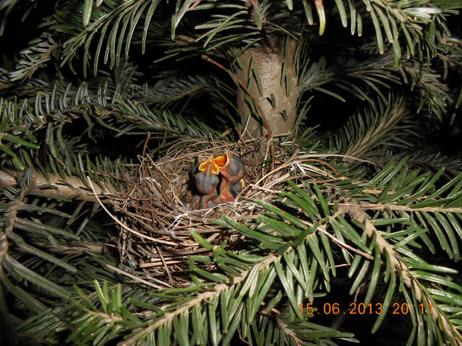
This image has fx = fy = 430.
What's the minimum gripper opening that fits around the baby bird seen at (202,184)?
approximately 0.7 inches

how wide would u say the tree trunk is
approximately 1.5 inches

Could you figure out which of the thin stick seen at (255,103) and the baby bird seen at (202,184) is farther away?
the baby bird

How far do you reckon the tree trunk seen at (270,89) is from the baby bird seen at (202,184)?
approximately 3.4 inches

